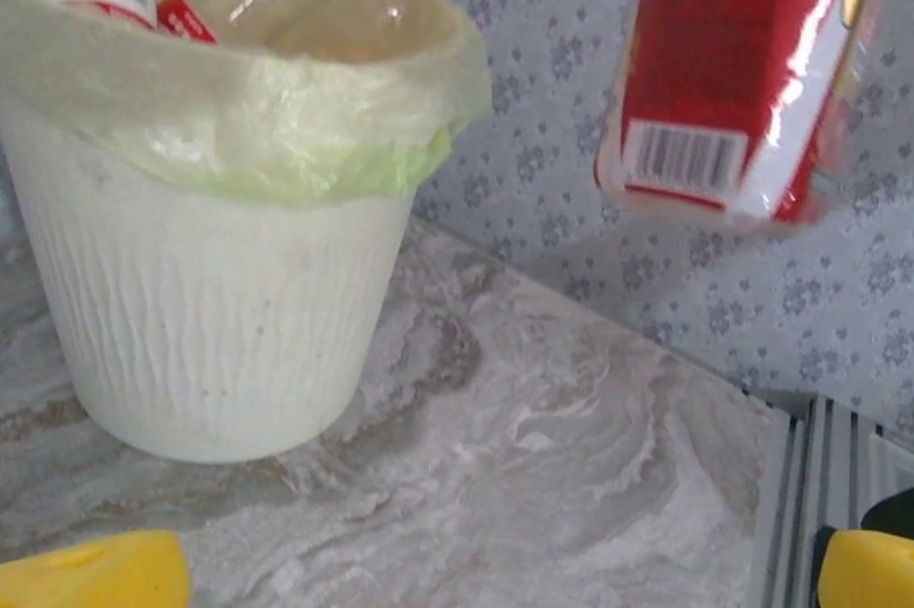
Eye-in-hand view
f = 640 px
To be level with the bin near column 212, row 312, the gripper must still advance 0.250 m.
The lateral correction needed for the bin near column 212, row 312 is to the left.
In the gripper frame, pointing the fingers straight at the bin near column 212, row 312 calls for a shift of 0.160 m to the left and 0.071 m down.
